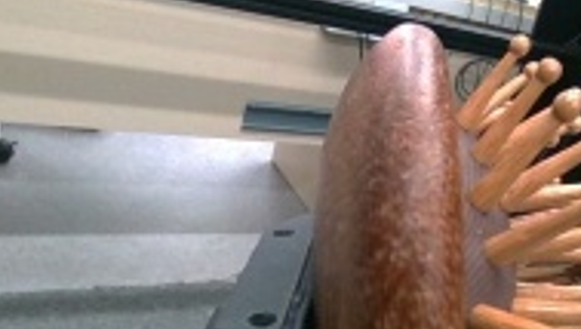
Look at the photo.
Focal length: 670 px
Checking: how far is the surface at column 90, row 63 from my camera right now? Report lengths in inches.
It's 51.3 inches away.

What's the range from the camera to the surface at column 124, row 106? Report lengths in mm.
Somewhere near 1371 millimetres.

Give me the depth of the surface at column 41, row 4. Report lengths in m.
It's about 1.222 metres away.

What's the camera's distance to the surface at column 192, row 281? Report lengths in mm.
1540 millimetres from the camera.

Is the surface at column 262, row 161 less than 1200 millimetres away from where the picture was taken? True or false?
False.

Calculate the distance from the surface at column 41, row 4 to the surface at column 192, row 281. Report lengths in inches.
Around 25.5 inches, point to point.

